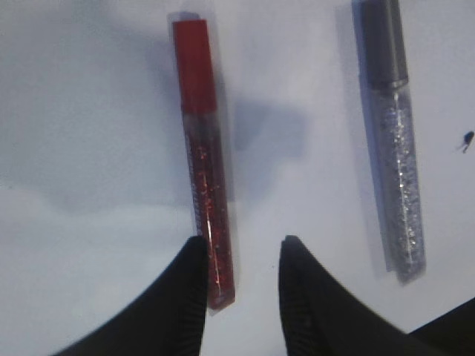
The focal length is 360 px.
To grasp the silver glitter glue tube at [387, 68], the jaws have to slide right.
From the hand's current position, the red glitter glue tube at [190, 33] is to the left.
Depth-wise, along the approach, the silver glitter glue tube at [387, 68] lies in front of the fingers by 0.038 meters.
Depth-wise, along the approach, the red glitter glue tube at [190, 33] lies in front of the fingers by 0.033 meters.
